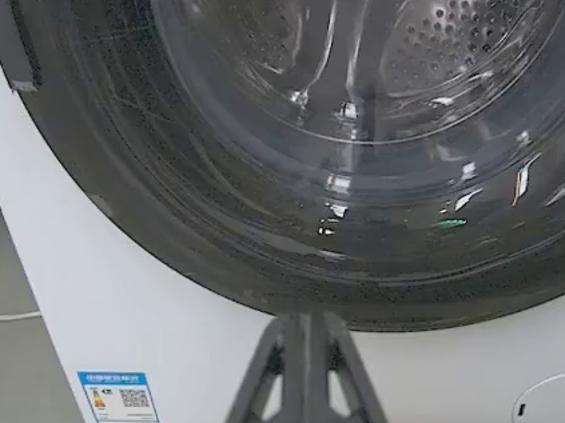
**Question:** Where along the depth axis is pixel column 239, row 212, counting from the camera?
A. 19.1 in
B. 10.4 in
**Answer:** A

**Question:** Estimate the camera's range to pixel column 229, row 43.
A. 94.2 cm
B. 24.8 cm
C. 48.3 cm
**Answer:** C

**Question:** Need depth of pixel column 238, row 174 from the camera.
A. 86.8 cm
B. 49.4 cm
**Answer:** B

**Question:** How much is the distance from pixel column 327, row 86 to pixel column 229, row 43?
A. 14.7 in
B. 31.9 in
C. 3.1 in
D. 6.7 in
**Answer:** C

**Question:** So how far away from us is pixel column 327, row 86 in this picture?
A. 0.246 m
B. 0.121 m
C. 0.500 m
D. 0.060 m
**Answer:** C

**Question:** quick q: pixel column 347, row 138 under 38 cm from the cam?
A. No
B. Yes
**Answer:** A

